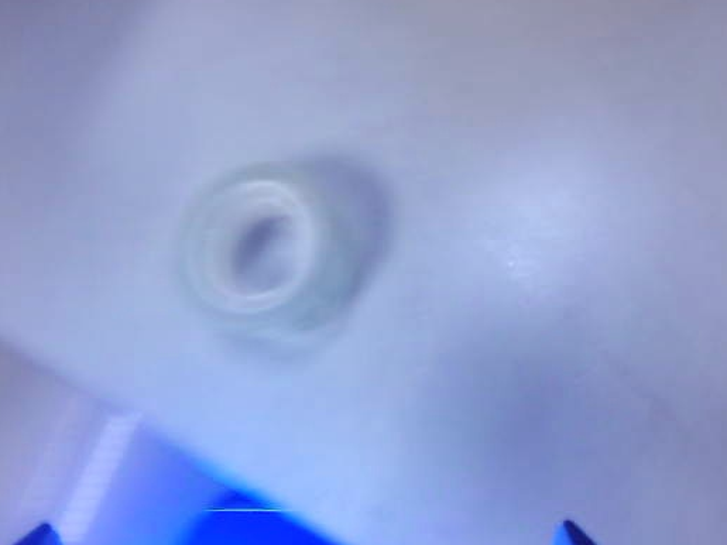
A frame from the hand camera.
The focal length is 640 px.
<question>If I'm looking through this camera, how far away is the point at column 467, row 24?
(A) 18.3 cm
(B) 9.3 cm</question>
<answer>A</answer>
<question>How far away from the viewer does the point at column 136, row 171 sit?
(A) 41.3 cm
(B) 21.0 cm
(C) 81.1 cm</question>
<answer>B</answer>
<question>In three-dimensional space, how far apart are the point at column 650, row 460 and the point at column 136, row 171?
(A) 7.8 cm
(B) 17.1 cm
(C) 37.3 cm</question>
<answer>B</answer>
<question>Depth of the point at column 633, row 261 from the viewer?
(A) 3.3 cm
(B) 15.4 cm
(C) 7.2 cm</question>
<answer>B</answer>
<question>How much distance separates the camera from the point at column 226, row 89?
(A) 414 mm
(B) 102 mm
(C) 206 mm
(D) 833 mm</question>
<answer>C</answer>
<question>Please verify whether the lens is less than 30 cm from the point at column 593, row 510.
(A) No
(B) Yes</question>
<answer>B</answer>
